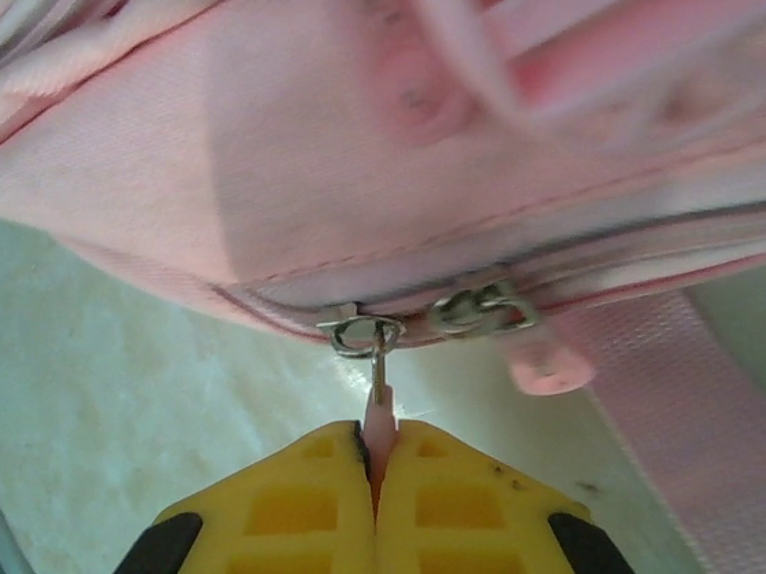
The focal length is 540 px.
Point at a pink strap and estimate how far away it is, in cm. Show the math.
Position in the image: (726, 464)
Opposite edges: (645, 471), (760, 394)
Size in the image = √((760 - 645)² + (471 - 394)²) = 138 px
Actual size ≈ 2.5 cm
Depth = focal length × actual size / size in the image = 540 × 2.5 / 138 = 9.8 cm
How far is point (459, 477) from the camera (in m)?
0.07
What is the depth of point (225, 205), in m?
0.08
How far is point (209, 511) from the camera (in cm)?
6.4
